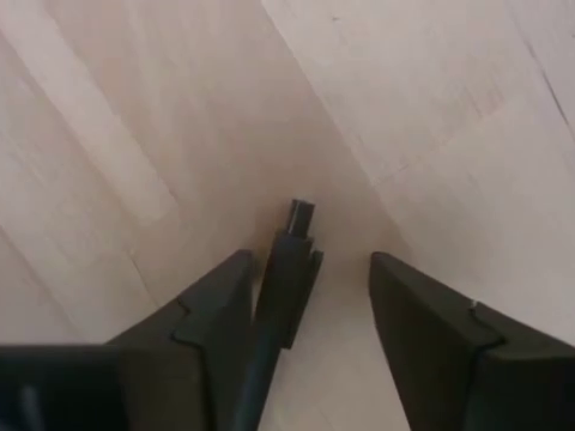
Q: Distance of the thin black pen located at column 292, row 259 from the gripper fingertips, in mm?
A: 14 millimetres
